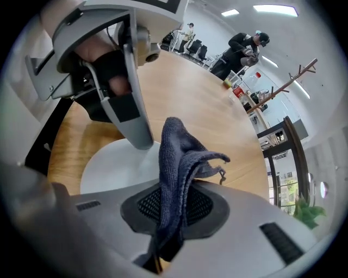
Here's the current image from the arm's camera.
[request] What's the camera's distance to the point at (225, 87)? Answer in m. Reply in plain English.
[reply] Looks like 0.47 m.
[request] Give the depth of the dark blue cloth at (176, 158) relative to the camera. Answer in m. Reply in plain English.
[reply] Its depth is about 0.09 m.
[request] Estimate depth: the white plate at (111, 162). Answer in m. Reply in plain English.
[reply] Maybe 0.09 m.
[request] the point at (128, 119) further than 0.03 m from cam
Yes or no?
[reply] Yes
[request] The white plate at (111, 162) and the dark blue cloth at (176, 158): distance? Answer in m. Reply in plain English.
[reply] About 0.08 m, straight-line.
